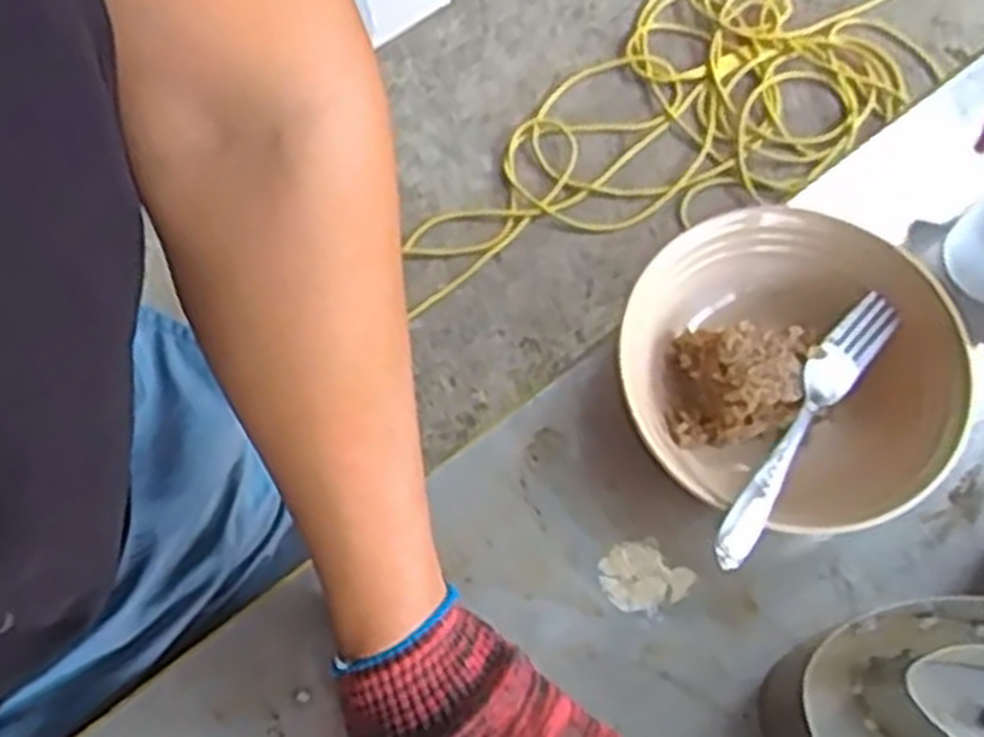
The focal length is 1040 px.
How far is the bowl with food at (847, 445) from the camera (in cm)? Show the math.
Edges: (618, 371), (979, 371)
Real size ≈ 18.1 cm
Size in pixels = 979 − 618 = 361 px
Depth = focal length × real size / size in pixels = 1040 × 18.1 / 361 = 52.1 cm
